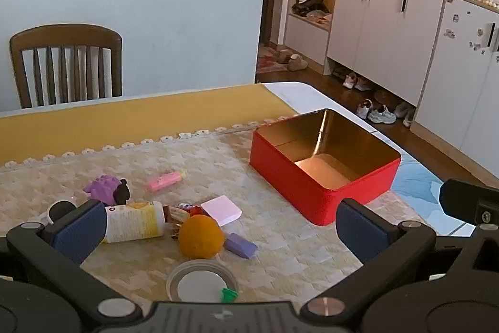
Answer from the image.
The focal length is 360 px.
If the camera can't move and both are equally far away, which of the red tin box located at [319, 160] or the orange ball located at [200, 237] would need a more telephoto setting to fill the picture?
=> the orange ball
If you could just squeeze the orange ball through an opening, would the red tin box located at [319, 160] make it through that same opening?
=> no
